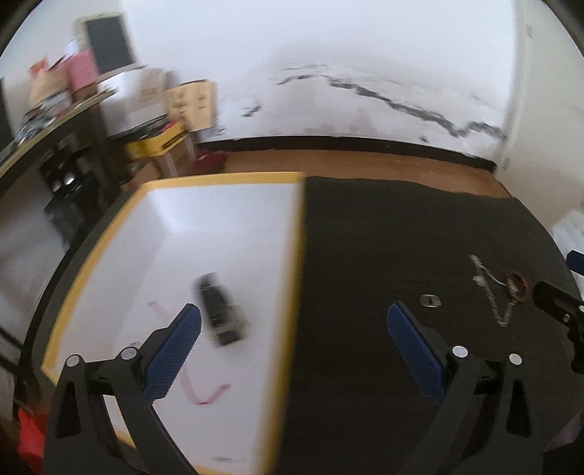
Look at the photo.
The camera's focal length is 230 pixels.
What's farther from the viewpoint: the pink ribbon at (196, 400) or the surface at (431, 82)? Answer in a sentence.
The surface at (431, 82) is further.

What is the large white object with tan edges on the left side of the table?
It is an open box or bin.

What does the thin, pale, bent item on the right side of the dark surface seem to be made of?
It seems to be made of string or cord.

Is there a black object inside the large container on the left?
Yes, there is.

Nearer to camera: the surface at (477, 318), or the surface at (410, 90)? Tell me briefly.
The surface at (477, 318).

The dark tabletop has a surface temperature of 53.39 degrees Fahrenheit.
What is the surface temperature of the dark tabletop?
53.39 degrees Fahrenheit

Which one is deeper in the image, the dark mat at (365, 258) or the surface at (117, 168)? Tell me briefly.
Looks like the surface at (117, 168).

